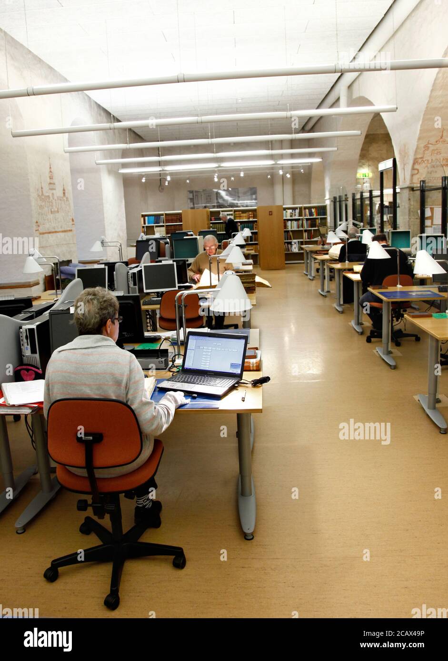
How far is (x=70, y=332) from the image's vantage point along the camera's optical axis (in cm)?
345

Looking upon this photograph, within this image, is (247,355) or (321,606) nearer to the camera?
(321,606)

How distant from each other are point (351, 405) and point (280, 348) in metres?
2.16

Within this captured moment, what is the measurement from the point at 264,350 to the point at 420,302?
3323 mm

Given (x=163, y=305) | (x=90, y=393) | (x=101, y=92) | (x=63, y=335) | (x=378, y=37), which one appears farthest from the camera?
(x=101, y=92)

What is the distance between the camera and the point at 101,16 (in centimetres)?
827

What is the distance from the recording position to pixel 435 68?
24.1 feet

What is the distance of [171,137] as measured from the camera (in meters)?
18.5

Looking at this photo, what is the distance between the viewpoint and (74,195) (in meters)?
13.6

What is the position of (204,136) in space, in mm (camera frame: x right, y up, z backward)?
(-672, 6681, -18344)

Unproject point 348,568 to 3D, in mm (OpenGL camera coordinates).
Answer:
(608, -1166, -2607)

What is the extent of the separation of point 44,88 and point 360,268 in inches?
200

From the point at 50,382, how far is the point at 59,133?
9038mm

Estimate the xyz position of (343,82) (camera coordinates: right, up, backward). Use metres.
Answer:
(2.87, 5.96, -12.80)

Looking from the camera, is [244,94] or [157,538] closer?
[157,538]

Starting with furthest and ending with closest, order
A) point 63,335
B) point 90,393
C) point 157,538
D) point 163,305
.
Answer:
point 163,305
point 63,335
point 157,538
point 90,393

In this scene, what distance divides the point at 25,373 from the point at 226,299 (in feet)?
4.70

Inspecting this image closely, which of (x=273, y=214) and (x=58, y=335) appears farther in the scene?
(x=273, y=214)

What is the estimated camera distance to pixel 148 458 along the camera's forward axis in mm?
2605

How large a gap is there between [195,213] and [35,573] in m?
15.0

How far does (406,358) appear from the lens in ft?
20.0

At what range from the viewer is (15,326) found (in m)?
3.45

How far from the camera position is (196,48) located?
9.88 metres
